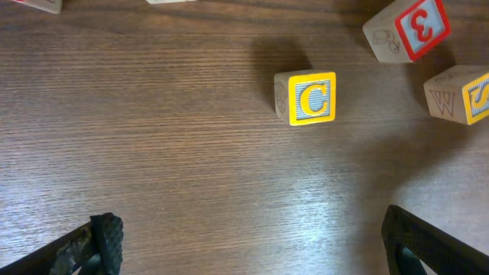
To get the tool pointing straight at the cube near (457, 88), which way do I go and by how much? I need it in centimeters. No need to be exact. Tell me briefly.

Roughly 14 cm right and 3 cm up.

How far should I advance the hand so its fingertips are level with the block near (409, 27)? I need it in centimeters. No need to be exact. Tell me briefly.

9 cm.

Would lining up on the block near (409, 27) mean heading right? True or false?

True

Give the depth of the cube near (457, 88) relative to the camera. I need it in centimeters. No need to be exact. Answer in a sentence.

I'd say 17 cm.

